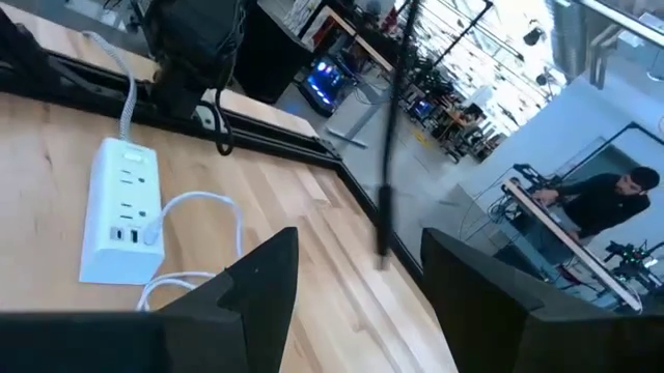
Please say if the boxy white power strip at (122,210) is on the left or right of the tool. Left.
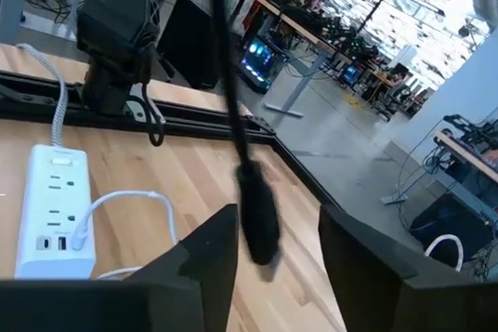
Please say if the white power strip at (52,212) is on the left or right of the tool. Left.
